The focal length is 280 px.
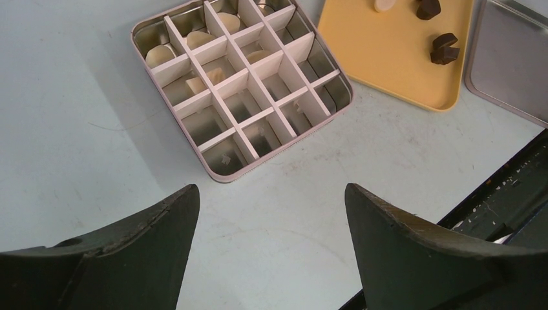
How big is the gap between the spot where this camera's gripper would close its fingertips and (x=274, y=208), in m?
0.181

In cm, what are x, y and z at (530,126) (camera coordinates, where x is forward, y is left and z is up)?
(42.3, -39.2, 4.4)

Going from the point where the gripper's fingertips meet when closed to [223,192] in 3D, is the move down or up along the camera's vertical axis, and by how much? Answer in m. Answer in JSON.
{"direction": "down", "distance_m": 0.024}

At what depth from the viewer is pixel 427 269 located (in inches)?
2.73

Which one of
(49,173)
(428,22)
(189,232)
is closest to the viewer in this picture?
(189,232)

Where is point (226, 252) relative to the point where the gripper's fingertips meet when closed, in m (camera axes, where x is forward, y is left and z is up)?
(0.156, 0.052, -0.090)

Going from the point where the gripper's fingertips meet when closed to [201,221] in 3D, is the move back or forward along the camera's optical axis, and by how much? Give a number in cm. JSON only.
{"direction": "forward", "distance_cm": 15.7}

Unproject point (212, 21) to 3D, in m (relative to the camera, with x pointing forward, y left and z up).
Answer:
(0.303, 0.069, 0.147)

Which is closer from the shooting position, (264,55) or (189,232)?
(189,232)

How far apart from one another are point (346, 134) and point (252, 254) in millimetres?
188

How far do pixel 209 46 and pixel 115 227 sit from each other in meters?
0.244

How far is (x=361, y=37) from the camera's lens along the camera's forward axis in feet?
1.278

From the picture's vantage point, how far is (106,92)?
31.2 cm

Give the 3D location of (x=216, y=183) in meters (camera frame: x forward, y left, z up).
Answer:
(0.317, 0.068, -0.032)

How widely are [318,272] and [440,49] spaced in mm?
345

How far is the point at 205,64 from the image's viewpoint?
324 millimetres

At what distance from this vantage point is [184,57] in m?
0.281

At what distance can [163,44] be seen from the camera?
312 millimetres

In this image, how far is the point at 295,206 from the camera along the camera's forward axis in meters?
0.330

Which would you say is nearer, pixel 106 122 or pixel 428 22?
pixel 106 122

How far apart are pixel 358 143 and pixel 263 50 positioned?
0.168 metres

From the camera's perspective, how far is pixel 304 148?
345 millimetres

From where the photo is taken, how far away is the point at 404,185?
363 millimetres

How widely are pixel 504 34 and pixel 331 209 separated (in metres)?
0.412

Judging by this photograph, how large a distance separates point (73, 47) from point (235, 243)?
28.9 centimetres

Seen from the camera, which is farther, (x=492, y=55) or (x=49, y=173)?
(x=492, y=55)

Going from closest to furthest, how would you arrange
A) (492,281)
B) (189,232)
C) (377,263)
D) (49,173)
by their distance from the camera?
1. (492,281)
2. (377,263)
3. (189,232)
4. (49,173)
